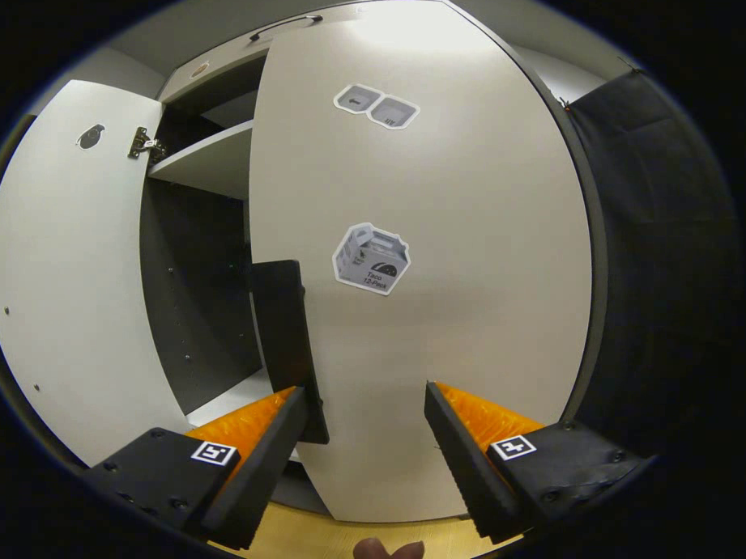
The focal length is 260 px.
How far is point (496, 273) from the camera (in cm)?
14.6
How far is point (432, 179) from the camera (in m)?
0.149
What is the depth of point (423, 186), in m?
0.150
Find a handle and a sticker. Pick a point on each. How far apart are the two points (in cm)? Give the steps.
Handle: pixel (287, 340), depth ~ 13.6 cm
Sticker: pixel (371, 257), depth ~ 15.6 cm
Gap in the image plane ~ 7.1 cm
Depth gap = 15.6 - 13.6 = 2.0 cm
Straight-line distance = sqrt(gap in the image plane**2 + depth gap**2) = sqrt(7.1**2 + 2.0**2) = 7.4 cm
